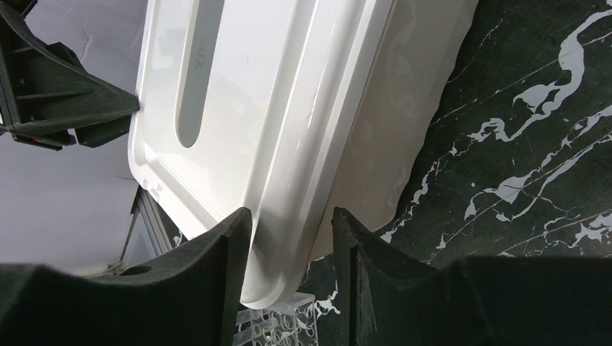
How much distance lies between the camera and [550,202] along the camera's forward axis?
19.3 cm

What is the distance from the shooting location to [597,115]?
0.178 m

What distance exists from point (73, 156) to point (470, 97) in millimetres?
608

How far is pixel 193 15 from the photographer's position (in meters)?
0.187

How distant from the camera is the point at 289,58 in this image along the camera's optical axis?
129mm

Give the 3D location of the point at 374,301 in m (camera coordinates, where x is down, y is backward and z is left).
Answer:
(0.026, -0.063, -0.014)

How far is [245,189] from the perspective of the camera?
0.155 meters

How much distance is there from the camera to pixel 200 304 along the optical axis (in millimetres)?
77

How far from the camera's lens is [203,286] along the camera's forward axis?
0.079m

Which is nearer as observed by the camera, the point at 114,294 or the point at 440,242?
the point at 114,294

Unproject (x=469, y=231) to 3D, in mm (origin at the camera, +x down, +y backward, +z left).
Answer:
(40, -225, -118)

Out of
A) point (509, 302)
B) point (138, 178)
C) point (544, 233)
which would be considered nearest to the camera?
point (509, 302)

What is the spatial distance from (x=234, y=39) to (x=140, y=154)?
0.153 meters

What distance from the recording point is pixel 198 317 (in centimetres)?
7.5

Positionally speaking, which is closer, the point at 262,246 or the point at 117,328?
the point at 117,328

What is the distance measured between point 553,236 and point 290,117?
0.182m

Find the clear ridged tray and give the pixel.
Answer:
[278, 325]

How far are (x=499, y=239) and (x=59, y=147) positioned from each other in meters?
0.365
